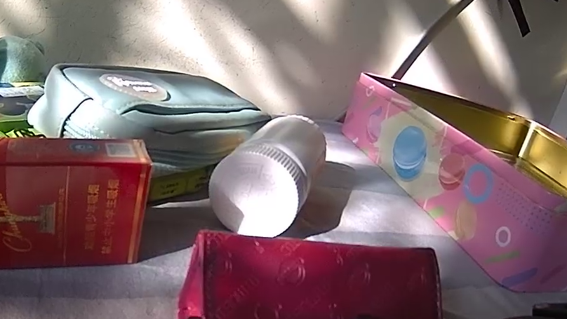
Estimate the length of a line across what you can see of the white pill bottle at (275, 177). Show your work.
True size ≈ 4.7 cm
Edge pixels: (232, 152), (307, 196)
Size in the image = √((307 − 232)² + (196 − 152)²) = 87 px
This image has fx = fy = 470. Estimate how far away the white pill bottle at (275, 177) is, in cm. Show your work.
Depth = focal length × true size ÷ size in the image = 470 × 4.7 ÷ 87 = 25.4 cm
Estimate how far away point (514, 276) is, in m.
0.286
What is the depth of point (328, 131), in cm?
50.6
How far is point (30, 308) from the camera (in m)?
0.173
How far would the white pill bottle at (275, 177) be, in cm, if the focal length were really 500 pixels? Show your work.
Depth = focal length × true size ÷ size in the image = 500 × 4.7 ÷ 87 = 27.0 cm
